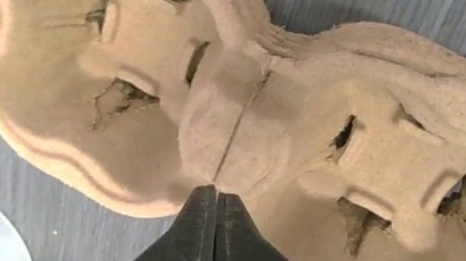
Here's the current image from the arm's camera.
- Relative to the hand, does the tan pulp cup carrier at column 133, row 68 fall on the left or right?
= left
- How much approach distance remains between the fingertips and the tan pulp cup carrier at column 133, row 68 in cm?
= 8.6
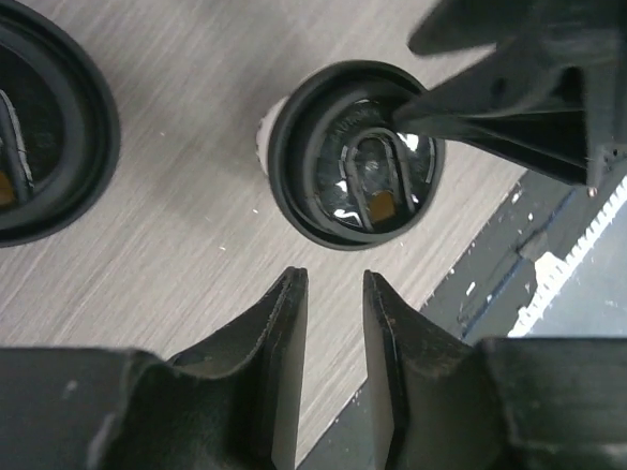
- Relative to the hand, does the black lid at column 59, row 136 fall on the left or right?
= left
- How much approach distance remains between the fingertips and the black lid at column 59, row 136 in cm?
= 3.5
